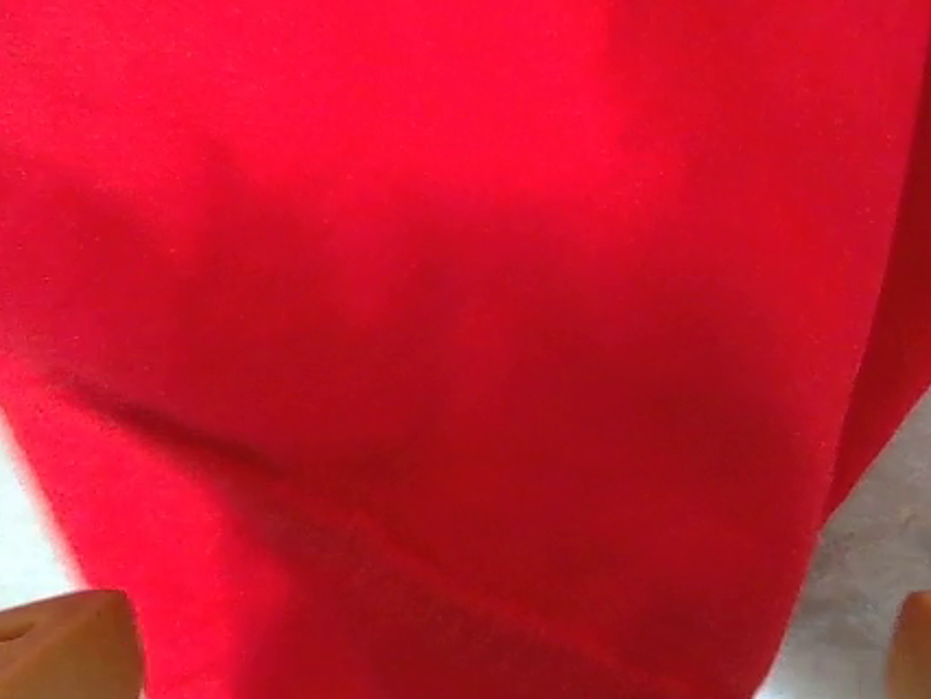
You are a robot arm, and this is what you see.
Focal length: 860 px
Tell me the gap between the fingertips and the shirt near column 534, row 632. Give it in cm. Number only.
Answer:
1.6
